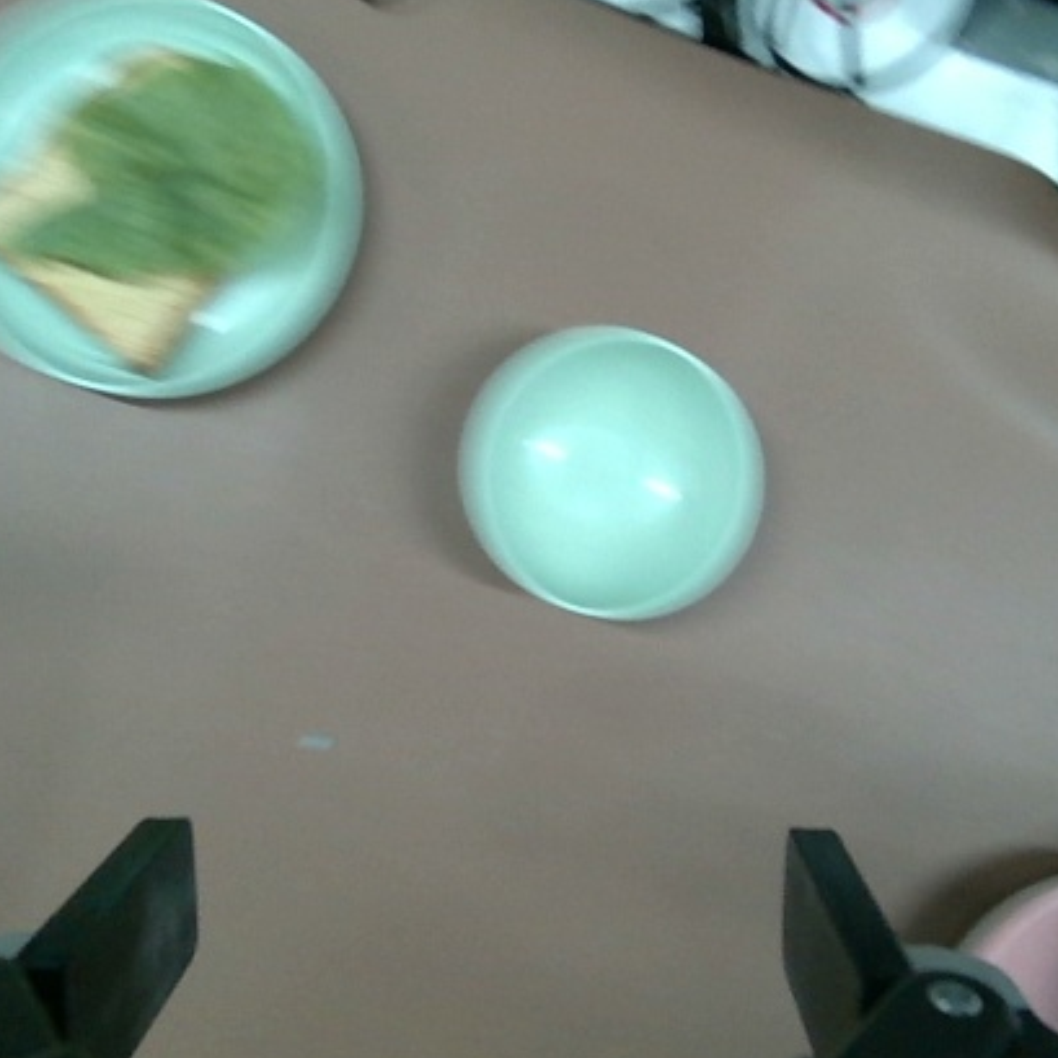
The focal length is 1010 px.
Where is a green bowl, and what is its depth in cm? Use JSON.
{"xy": [611, 459], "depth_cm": 50.9}
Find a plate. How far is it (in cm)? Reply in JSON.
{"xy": [55, 45], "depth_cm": 49.1}
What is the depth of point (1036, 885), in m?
0.52
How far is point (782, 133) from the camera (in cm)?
53.7
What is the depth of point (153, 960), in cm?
13.5
